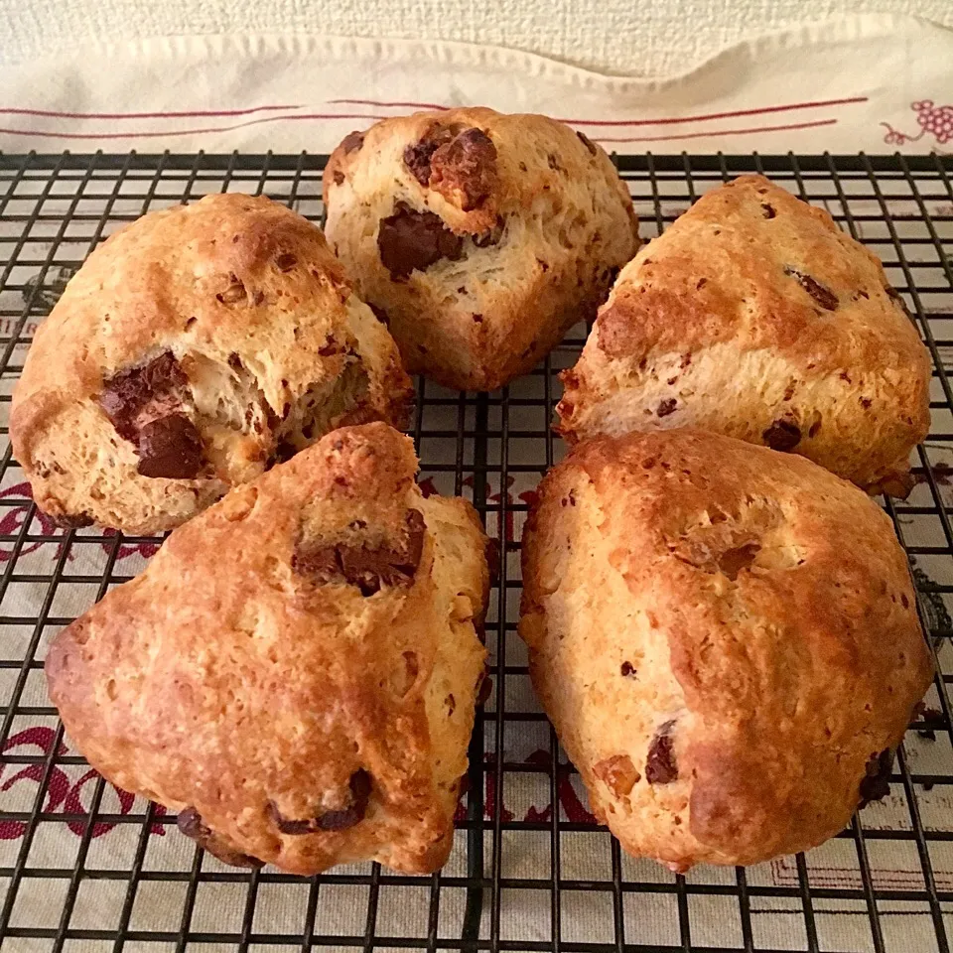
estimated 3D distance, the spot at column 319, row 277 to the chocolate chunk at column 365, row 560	6.9 cm.
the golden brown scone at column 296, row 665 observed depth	25.2 cm.
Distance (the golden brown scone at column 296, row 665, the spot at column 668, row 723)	6.5 cm.
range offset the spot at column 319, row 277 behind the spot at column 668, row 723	4.2 cm.
